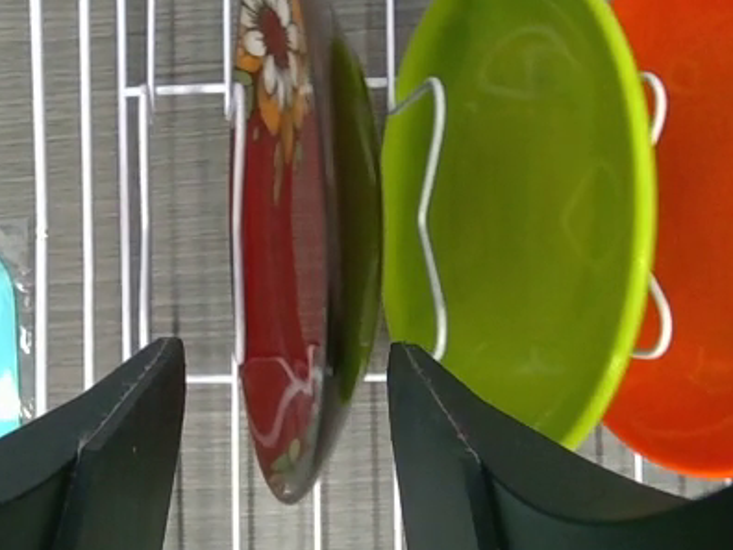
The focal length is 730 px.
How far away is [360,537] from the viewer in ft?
0.972

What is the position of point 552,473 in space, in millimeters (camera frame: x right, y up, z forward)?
(20, -21, 79)

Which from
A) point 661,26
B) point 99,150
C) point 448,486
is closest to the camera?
point 448,486

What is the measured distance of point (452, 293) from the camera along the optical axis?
8.66 inches

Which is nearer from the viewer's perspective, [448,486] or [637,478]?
[448,486]

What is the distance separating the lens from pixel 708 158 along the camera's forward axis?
0.218m

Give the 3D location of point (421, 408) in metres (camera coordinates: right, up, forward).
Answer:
(0.008, -0.020, 0.109)

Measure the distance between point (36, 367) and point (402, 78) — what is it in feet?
0.616

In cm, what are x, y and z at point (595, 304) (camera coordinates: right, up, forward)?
(5.0, -0.7, 16.6)

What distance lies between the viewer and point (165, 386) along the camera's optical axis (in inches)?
4.78

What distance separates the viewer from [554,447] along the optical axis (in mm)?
89

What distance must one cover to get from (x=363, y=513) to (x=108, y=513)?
0.222m

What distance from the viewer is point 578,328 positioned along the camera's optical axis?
0.172 meters

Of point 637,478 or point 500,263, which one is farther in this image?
point 637,478

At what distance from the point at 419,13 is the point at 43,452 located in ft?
0.828

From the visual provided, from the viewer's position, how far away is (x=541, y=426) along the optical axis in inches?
7.08

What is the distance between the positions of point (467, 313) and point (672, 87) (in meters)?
0.094

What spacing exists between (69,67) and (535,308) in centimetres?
21.4

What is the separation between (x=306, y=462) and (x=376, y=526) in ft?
0.450

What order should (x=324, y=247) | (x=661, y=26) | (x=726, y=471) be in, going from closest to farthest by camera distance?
1. (x=324, y=247)
2. (x=726, y=471)
3. (x=661, y=26)

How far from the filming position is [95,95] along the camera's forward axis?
0.289 m

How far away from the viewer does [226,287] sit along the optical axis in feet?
0.959

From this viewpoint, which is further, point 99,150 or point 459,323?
point 99,150
